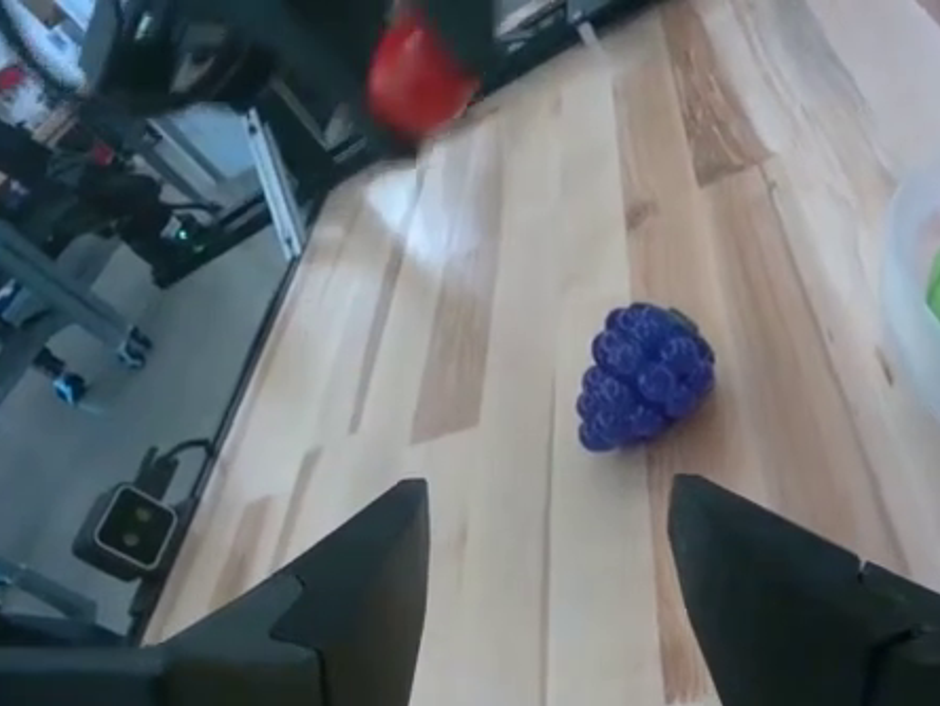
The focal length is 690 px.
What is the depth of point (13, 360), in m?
3.37
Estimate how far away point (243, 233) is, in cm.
78.1
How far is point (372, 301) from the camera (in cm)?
51.3
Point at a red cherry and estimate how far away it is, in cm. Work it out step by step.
Position in the image: (421, 85)
Edges: (379, 46), (447, 122)
Span in the image = √((447 - 379)² + (122 - 46)²) = 102 px
Physical span ≈ 2.3 cm
Depth = focal length · physical span / span in the image = 690 · 2.3 / 102 = 15.6 cm
